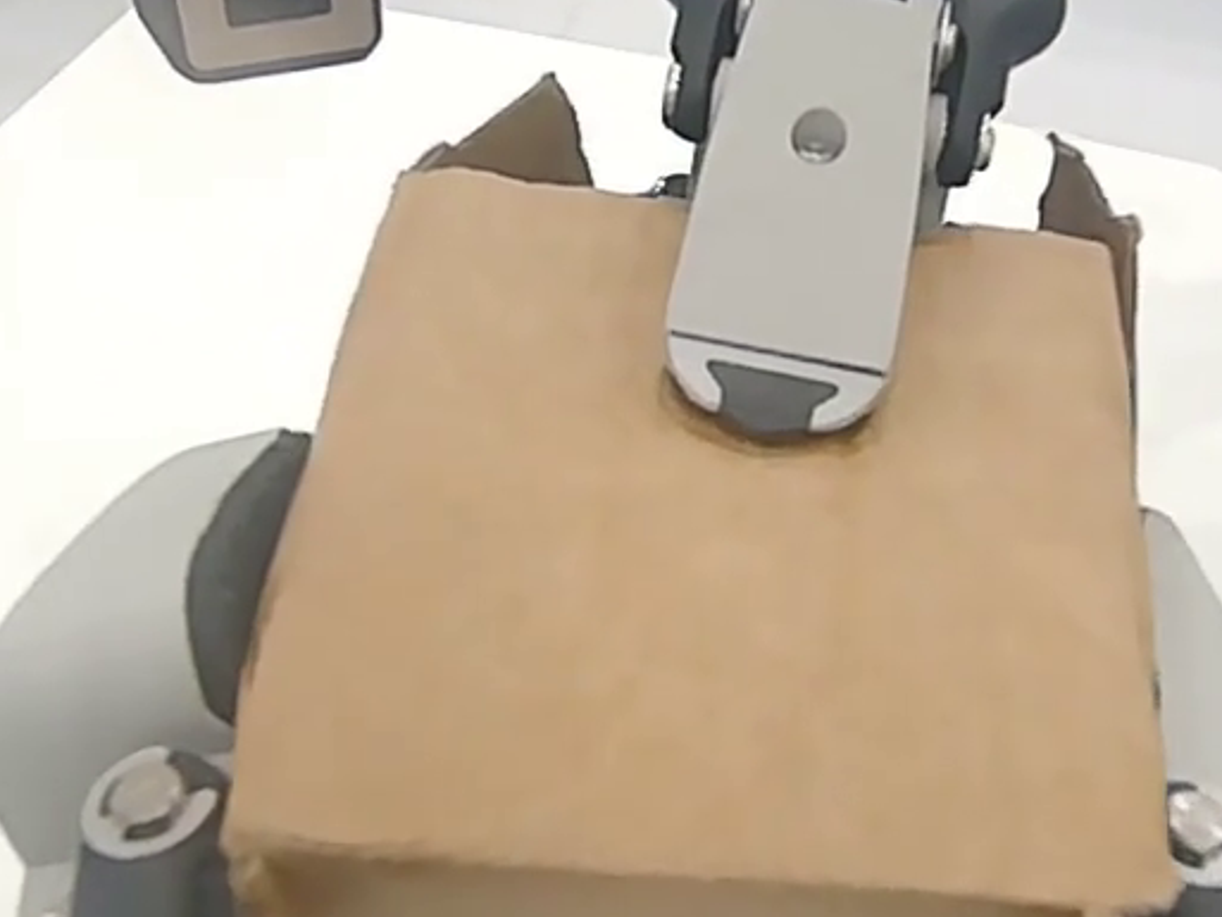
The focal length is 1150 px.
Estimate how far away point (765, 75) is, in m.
0.105
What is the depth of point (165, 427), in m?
0.379
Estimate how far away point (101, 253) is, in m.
0.437
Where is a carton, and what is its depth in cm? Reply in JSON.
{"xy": [684, 768], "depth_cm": 8.5}
